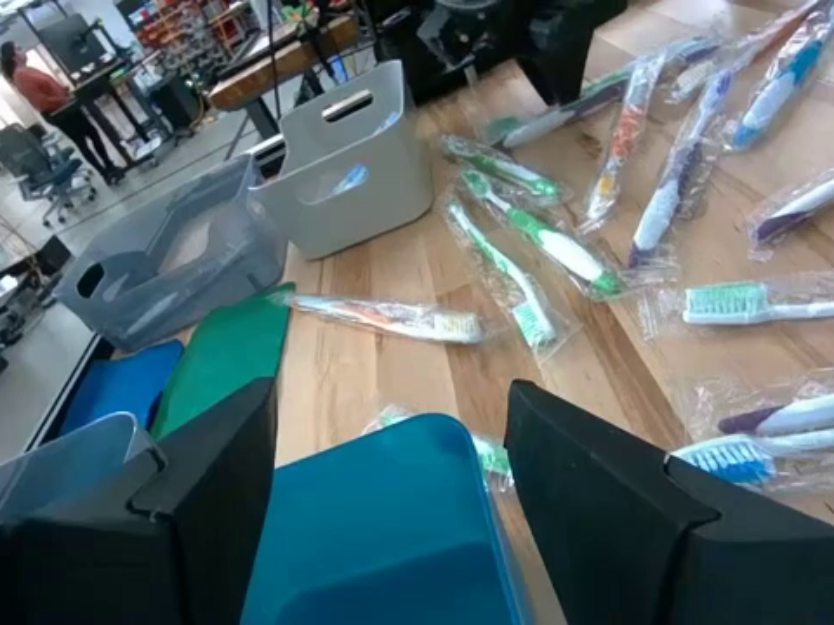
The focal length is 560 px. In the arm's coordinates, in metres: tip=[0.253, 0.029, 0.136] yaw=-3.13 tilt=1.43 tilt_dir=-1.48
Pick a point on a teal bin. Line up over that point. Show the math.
Teal bin: pixel (379, 523)
Where the gripper would land: below the image
Error right in the image ≈ -0.050 m
Error up in the image ≈ 0.069 m
Image right, in the arm's axes = (cos(yaw), sin(yaw)) = (cos(-3.13), sin(-3.13)) = (-1.000, -0.012)
Image up, in the arm's axes = (-sin(yaw), cos(yaw)) = (0.012, -1.000)
Move = error right × image right + error up × image up = -0.050 × (-1.000, -0.012) + 0.069 × (0.012, -1.000) = (0.051, -0.068) m
Target = tip + move = (0.253, 0.029) + (0.051, -0.068) = (0.304, -0.039) m
Distance to move = √(0.051² + (-0.068)²) = 0.085 m
Lined up before moving (within 0.02 m)? 0.085 ≥ 0.02, so no
